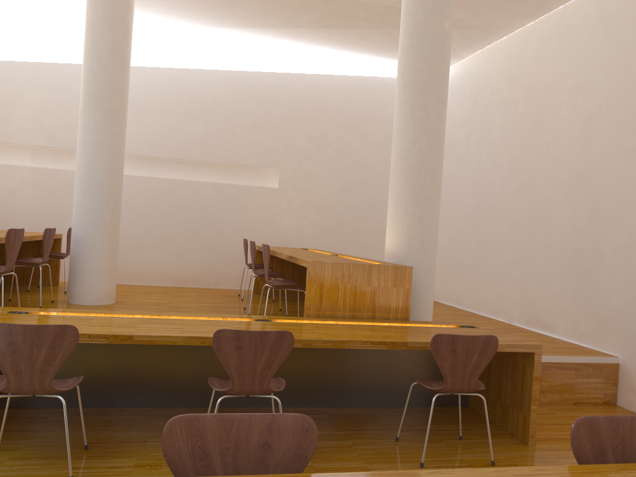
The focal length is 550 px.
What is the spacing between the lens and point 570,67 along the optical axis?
16.8ft

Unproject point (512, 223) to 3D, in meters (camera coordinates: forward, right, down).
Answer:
(5.87, 2.07, -0.16)

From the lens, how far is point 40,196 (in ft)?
22.0

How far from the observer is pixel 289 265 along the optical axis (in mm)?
6901

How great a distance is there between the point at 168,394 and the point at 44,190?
4.31 metres

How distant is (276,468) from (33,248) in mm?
5765

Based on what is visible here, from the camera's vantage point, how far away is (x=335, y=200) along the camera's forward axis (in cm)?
755

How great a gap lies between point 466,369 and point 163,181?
5.16 meters

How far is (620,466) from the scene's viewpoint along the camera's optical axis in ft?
4.81

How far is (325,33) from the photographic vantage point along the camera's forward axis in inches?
260

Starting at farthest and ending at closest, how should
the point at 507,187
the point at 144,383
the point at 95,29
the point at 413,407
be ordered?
the point at 507,187 → the point at 95,29 → the point at 413,407 → the point at 144,383

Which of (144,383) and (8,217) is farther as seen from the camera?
(8,217)

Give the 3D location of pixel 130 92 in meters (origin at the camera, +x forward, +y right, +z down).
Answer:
(6.92, -2.36, -1.84)

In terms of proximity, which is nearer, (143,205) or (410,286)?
(410,286)

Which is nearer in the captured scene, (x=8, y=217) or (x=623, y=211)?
(x=623, y=211)

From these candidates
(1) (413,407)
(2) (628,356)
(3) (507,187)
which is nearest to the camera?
(1) (413,407)

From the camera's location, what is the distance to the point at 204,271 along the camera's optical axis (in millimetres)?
7175

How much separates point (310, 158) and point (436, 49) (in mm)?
3282

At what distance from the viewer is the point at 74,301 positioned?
5.09 meters

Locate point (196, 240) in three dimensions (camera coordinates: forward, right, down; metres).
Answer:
(7.14, -1.58, 0.03)

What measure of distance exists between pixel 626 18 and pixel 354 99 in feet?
12.1

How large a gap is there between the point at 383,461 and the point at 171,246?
15.9 feet

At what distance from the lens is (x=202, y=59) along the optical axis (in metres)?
7.23
